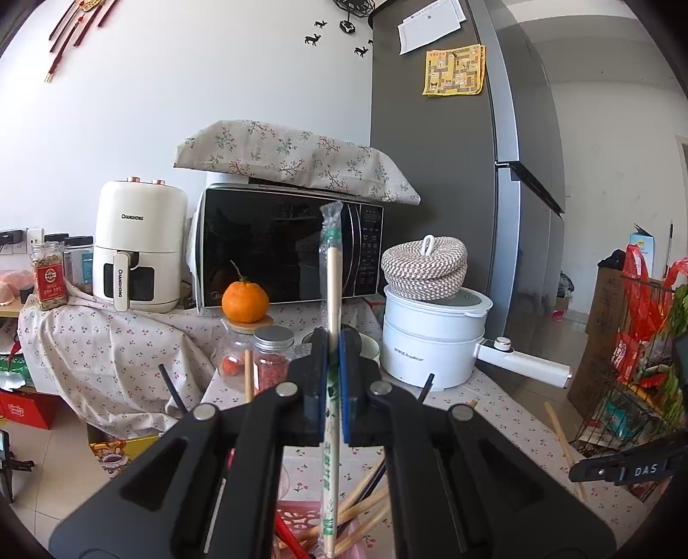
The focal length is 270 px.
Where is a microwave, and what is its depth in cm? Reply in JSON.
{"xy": [266, 229], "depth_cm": 53.6}
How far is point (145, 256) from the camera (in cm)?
45.5
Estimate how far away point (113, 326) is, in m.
0.40
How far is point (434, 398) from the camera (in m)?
0.43
